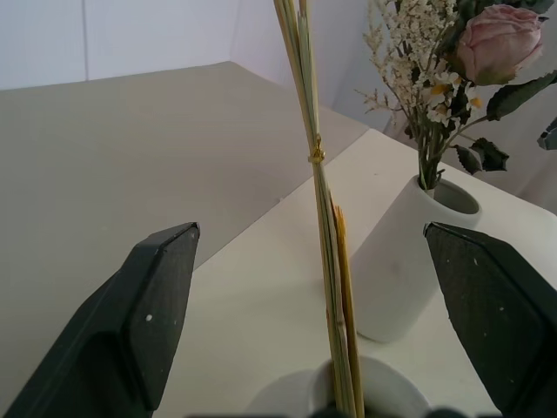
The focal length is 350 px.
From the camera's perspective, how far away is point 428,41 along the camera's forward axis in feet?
0.612

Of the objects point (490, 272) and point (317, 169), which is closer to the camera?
point (490, 272)

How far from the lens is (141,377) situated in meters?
0.065

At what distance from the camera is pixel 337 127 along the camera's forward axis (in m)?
0.697

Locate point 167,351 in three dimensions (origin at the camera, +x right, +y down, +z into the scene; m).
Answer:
(-0.025, 0.032, 0.077)

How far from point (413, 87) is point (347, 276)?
151 millimetres

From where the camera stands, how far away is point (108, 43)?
53.7 cm

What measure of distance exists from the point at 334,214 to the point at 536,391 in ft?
0.211

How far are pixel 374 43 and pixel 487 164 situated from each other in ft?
0.342

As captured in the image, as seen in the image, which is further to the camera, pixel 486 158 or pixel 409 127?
pixel 409 127

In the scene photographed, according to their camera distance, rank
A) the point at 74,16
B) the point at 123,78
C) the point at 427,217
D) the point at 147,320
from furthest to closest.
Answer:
the point at 123,78 → the point at 74,16 → the point at 427,217 → the point at 147,320

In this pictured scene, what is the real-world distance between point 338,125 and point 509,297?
673 mm

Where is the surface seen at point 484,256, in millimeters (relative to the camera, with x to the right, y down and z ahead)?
(45, 10, 75)

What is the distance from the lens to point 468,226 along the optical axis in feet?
0.775

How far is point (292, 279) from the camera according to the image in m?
0.334

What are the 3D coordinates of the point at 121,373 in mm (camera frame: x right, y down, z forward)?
(-29, 30, 63)

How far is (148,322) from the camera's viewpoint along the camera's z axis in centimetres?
6.7

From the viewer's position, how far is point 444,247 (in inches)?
3.70

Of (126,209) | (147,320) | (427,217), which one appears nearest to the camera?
(147,320)

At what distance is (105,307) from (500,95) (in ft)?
0.690

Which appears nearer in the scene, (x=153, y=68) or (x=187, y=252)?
(x=187, y=252)

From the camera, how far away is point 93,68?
0.536 meters

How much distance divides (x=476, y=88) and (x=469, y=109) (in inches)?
0.47
